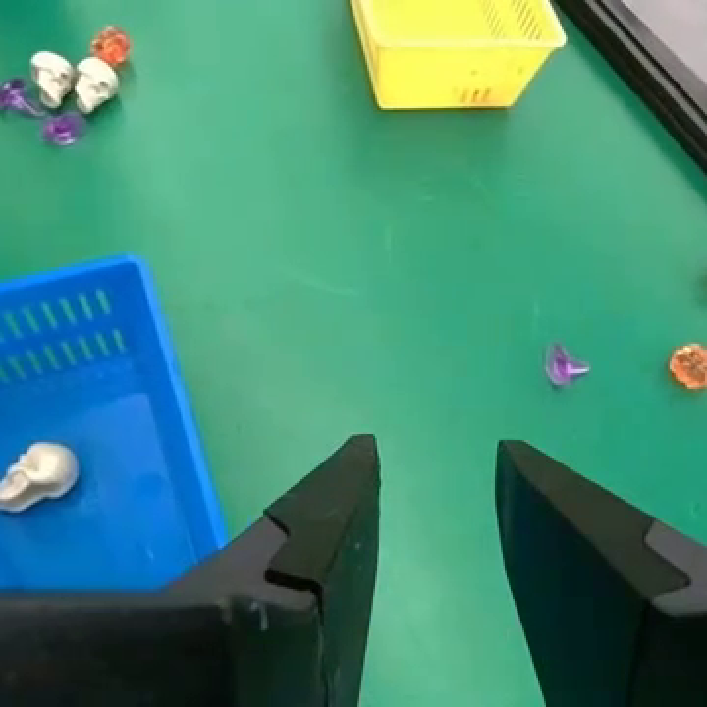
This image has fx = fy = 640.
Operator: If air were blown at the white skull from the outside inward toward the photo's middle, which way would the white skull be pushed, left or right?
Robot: right
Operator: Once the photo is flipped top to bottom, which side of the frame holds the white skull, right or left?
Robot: left
